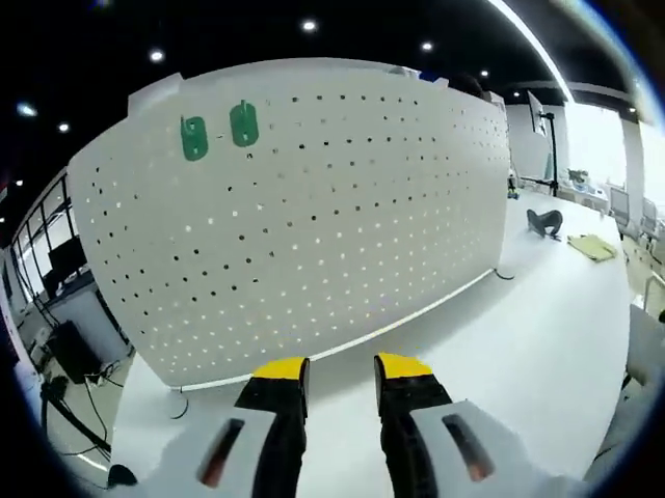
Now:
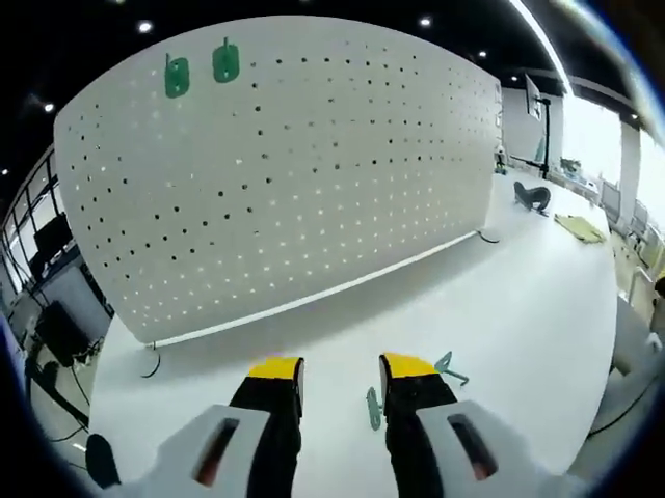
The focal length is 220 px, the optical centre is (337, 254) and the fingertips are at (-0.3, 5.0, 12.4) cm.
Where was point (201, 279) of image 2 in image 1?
[222, 321]
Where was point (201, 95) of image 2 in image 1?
[219, 157]
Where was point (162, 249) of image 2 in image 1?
[181, 289]
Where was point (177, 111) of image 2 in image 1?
[195, 172]
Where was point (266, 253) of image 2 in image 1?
[288, 297]
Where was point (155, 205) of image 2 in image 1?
[174, 247]
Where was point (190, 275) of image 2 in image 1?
[211, 316]
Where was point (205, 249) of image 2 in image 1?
[226, 292]
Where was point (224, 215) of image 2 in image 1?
[246, 259]
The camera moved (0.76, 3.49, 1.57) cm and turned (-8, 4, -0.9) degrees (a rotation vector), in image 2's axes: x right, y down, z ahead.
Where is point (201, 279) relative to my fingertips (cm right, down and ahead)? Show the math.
Match in image 1: (222, 321)
Lens distortion: too large to triangulate
Depth by eye ≈ 22.4 cm
Right of the camera ≈ -16.3 cm
Down from the camera ≈ 3.0 cm
From the fingertips = (right, down, depth) - fingertips = (-16.3, 3.0, 22.4) - (-0.3, 5.0, 12.4) = (-16.0, -2.0, 10.0) cm
Would the fingertips close on that exact spot? no
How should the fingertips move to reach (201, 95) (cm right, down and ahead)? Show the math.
Match in image 1: (219, 157)
Lens distortion: too large to triangulate
Depth by eye ≈ 13.5 cm
Right of the camera ≈ -12.8 cm
Down from the camera ≈ -14.9 cm
From the fingertips = (right, down, depth) - fingertips = (-12.8, -14.9, 13.5) - (-0.3, 5.0, 12.4) = (-12.5, -19.9, 1.1) cm
Would the fingertips close on that exact spot? no
